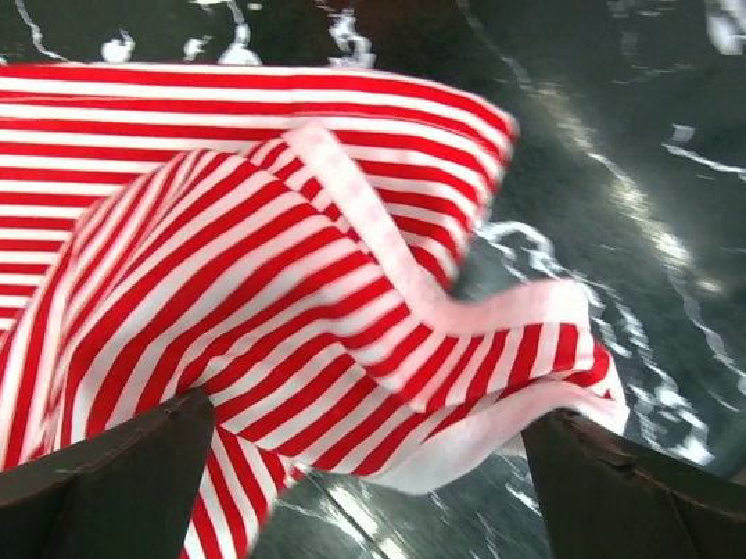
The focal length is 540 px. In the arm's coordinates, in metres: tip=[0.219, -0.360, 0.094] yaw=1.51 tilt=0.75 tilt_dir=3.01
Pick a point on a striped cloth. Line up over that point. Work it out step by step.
Striped cloth: pixel (314, 329)
Where the gripper would land: (356, 360)
Error right in the picture ≈ -0.015 m
Error up in the picture ≈ 0.019 m
Picture right, in the arm's axes = (cos(yaw), sin(yaw)) = (cos(1.51), sin(1.51)) = (0.061, 0.998)
Picture up, in the arm's axes = (-sin(yaw), cos(yaw)) = (-0.998, 0.061)
Move = error right * picture right + error up * picture up = -0.015 * (0.061, 0.998) + 0.019 * (-0.998, 0.061) = (-0.020, -0.014) m
Target = tip + move = (0.219, -0.360) + (-0.020, -0.014) = (0.199, -0.374) m
Distance to move = sqrt((-0.020)^2 + (-0.014)^2) = 0.024 m
Already lined up (within 0.02 m)? 0.024 >= 0.02, so no
